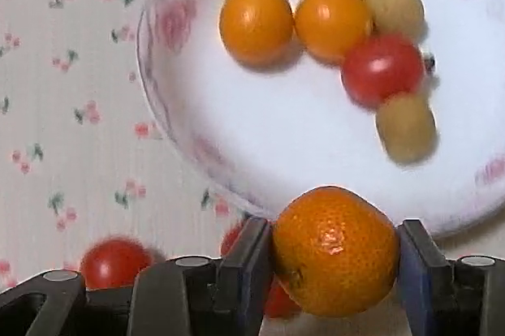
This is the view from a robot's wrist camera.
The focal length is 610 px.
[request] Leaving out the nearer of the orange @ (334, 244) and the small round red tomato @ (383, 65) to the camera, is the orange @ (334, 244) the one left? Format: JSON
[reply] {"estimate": "no"}
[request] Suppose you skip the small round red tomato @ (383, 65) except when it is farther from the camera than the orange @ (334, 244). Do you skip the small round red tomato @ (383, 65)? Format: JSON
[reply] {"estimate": "no"}
